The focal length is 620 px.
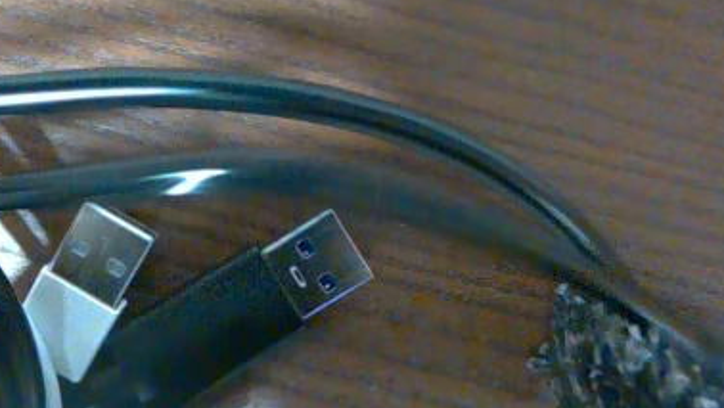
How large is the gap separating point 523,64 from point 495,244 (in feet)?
0.093

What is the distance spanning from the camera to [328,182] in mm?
98

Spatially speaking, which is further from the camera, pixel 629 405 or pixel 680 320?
pixel 680 320

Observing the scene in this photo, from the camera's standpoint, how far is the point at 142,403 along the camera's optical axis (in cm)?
9.6

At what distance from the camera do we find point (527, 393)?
0.106 meters

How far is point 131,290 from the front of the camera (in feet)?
0.313

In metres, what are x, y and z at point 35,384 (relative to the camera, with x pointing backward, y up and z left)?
(-0.090, -0.027, 0.049)

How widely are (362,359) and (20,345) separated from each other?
2.06 inches

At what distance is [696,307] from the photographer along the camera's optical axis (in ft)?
0.352

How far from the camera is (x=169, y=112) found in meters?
0.093

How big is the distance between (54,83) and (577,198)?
83 millimetres

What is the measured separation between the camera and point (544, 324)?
4.12 inches

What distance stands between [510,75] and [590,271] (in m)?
0.032

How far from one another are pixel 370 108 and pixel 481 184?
21mm

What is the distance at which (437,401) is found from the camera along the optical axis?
0.341ft

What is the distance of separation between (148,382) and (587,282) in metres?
0.069

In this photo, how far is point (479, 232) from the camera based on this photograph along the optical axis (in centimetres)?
10.2

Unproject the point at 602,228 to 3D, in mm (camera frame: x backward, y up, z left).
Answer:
(-104, -4, -37)

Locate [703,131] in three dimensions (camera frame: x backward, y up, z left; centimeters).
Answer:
(-10.4, 1.2, -5.3)
